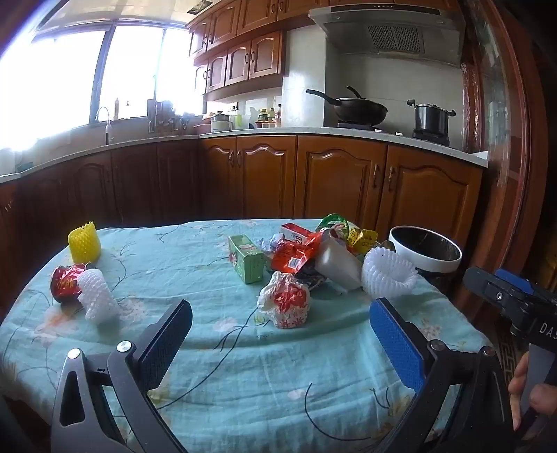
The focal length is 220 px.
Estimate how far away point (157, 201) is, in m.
1.299
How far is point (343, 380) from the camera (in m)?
0.189
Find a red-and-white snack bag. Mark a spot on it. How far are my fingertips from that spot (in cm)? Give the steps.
Where the fingertips would meet: pixel (281, 294), depth ≈ 13.1 cm
Red-and-white snack bag: pixel (285, 299), depth ≈ 25.5 cm
Ahead = object depth − fingertip depth = 25.5 − 13.1 = 12.4 cm
Right of the fingertips ≈ 0.4 cm
Down from the fingertips ≈ 3.9 cm
Straight-line distance = √(ahead² + right² + down²) = √(12.4² + 0.4² + 3.9²) = 13.0 cm
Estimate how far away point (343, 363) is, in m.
0.208
